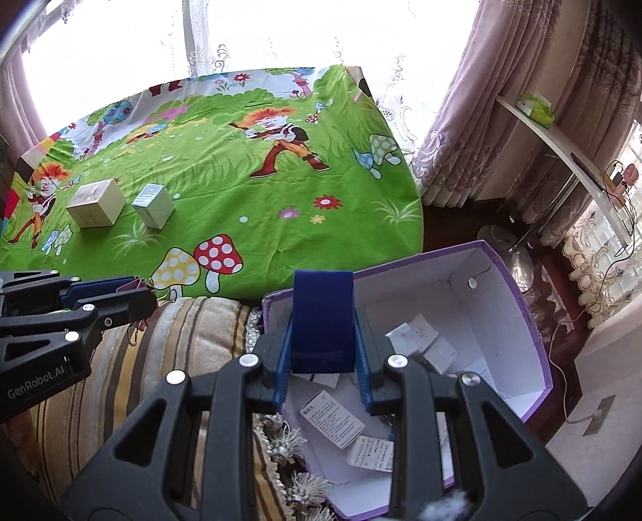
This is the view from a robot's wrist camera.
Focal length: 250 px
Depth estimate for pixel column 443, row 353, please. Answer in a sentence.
Measured from the camera, pixel column 443, row 353 is 11.0 in away.

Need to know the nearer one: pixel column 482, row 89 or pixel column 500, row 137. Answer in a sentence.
Between pixel column 482, row 89 and pixel column 500, row 137, the one more in the foreground is pixel column 482, row 89.

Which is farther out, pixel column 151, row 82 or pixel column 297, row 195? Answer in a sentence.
In terms of distance to the camera, between pixel column 151, row 82 and pixel column 297, row 195 the larger belongs to pixel column 151, row 82.

